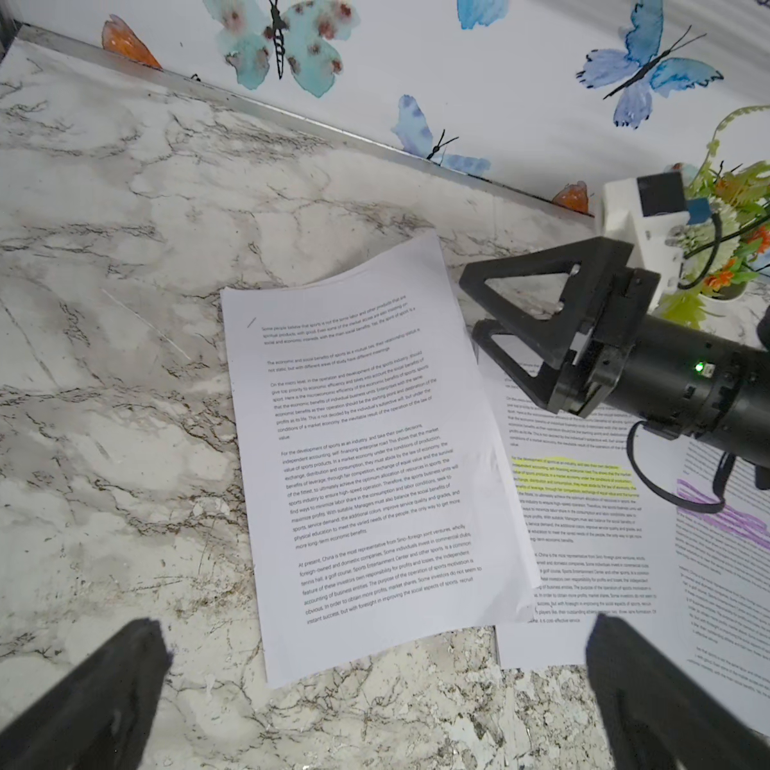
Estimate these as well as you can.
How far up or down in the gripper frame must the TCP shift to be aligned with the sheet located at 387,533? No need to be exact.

You'd move 17 cm down.

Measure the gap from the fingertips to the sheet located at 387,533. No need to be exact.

Estimated at 28 cm.

